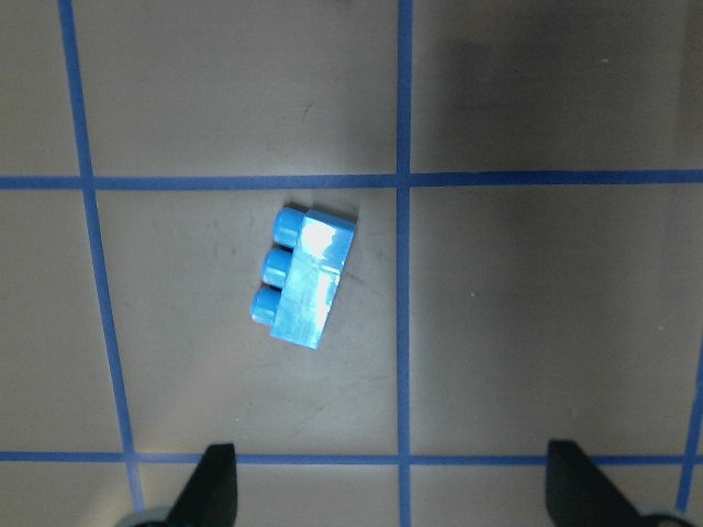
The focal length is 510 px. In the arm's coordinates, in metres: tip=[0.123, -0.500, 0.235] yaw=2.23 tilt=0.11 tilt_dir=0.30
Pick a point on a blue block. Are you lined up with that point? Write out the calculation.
Blue block: pixel (315, 238)
Going straight down, the gripper lands at: (384, 272)
Gap right in the picture: about -0.049 m
Gap up in the picture: about 0.033 m
Picture right, in the arm's axes = (cos(yaw), sin(yaw)) = (cos(2.23), sin(2.23)) = (-0.612, 0.790)
Picture up, in the arm's axes = (-sin(yaw), cos(yaw)) = (-0.790, -0.612)
Move = gap right * picture right + gap up * picture up = -0.049 * (-0.612, 0.790) + 0.033 * (-0.790, -0.612) = (0.004, -0.059) m
Goal = tip + move = (0.123, -0.500) + (0.004, -0.059) = (0.127, -0.559) m
Distance to move = sqrt(0.004^2 + (-0.059)^2) = 0.059 m
Lined up (within 0.02 m)? 0.059 >= 0.02, so no
